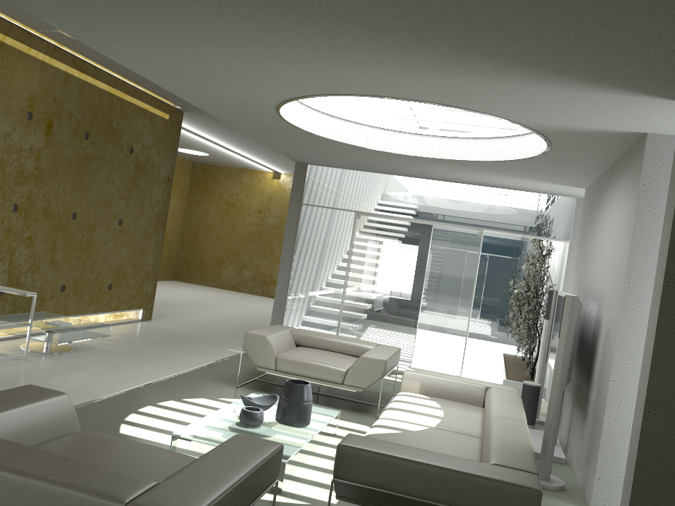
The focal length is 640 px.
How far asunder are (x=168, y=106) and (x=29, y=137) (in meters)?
2.92

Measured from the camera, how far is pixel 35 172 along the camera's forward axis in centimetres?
710

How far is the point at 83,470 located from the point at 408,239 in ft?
22.3

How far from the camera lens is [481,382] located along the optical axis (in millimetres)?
5671

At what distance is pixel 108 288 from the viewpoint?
8855mm

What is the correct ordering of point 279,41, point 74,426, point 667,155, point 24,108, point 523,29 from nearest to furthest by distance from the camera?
point 523,29
point 74,426
point 279,41
point 667,155
point 24,108

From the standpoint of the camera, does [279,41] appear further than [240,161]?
No

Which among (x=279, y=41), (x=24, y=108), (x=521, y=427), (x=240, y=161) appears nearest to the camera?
(x=279, y=41)

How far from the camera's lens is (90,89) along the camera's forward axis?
7.79 m

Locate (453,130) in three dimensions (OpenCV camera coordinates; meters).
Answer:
(1.23, -1.30, 6.78)

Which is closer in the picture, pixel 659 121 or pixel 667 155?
pixel 659 121

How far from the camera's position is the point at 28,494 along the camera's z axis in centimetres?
231

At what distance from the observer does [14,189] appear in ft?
22.4

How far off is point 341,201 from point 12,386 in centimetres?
503

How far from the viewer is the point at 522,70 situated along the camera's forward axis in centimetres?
360

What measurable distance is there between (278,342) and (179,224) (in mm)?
11430

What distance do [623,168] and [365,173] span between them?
14.1ft

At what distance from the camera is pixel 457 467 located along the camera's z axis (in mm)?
3174

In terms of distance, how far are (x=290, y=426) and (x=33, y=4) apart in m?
3.24

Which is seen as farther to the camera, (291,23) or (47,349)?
(47,349)

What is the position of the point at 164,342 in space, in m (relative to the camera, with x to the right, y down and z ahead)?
(-2.26, 1.16, 8.40)

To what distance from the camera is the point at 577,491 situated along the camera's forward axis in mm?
4911

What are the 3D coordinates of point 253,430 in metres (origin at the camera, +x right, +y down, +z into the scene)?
(-0.59, 1.24, 4.52)
